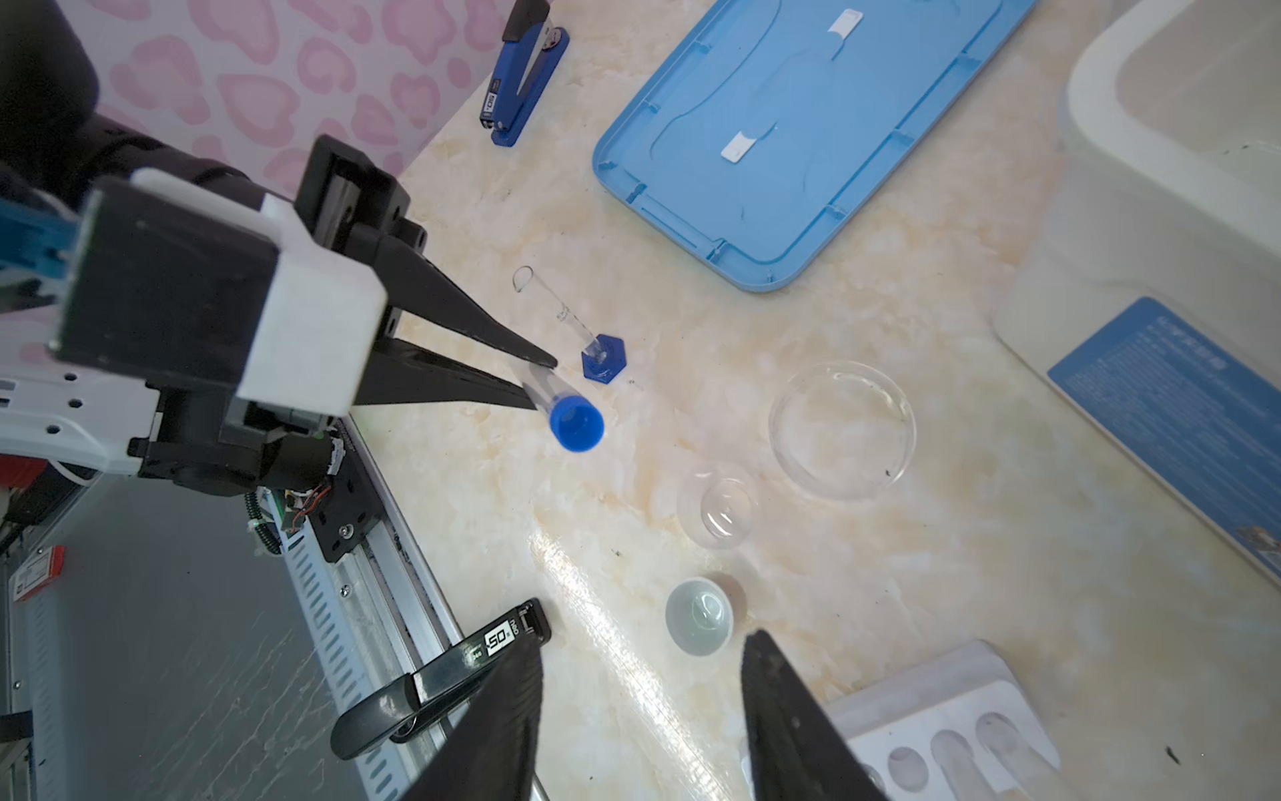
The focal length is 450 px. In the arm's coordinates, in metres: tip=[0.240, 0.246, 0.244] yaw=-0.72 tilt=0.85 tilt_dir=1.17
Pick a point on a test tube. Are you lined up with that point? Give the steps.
Test tube: at (576, 421)
Where the gripper would land if lowered vertically: (751, 593)
Offset right in the picture ≈ -0.025 m
Offset up in the picture ≈ 0.057 m
Picture right, in the arm's axes = (cos(yaw), sin(yaw)) = (cos(-0.72), sin(-0.72)) = (0.752, -0.659)
Picture up, in the arm's axes = (-sin(yaw), cos(yaw)) = (0.659, 0.752)
Move = offset right * picture right + offset up * picture up = -0.025 * (0.752, -0.659) + 0.057 * (0.659, 0.752) = (0.019, 0.059) m
New position = tip + move = (0.240, 0.246) + (0.019, 0.059) = (0.259, 0.305) m
Length of the move = sqrt(0.019^2 + 0.059^2) = 0.062 m
Lined up (within 0.02 m)? 0.062 >= 0.02, so no
